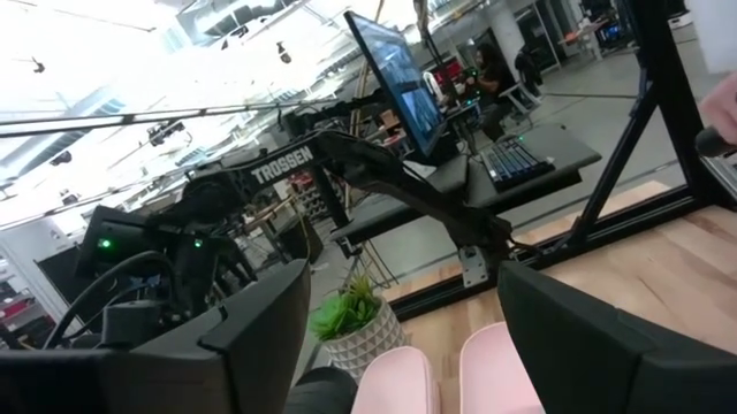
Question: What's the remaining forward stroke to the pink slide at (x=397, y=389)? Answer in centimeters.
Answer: 16.3

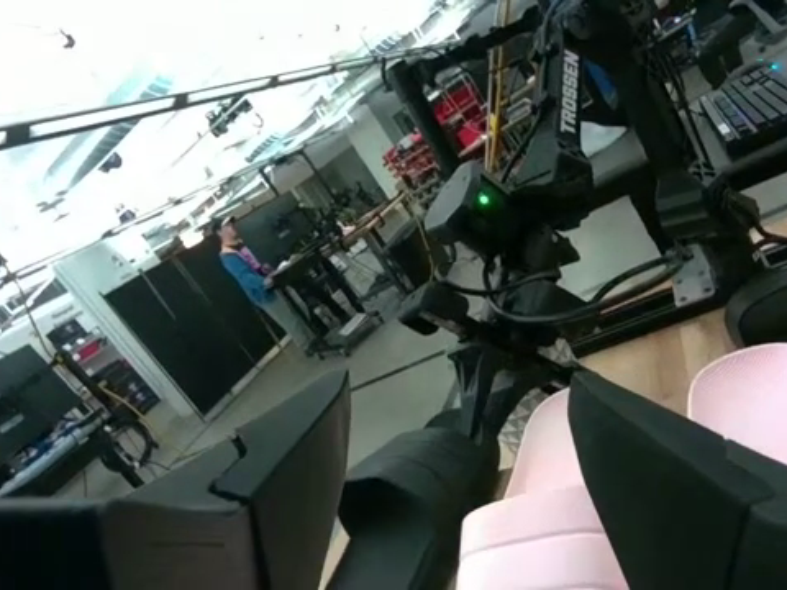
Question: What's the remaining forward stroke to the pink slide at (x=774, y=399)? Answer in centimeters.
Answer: 14.4

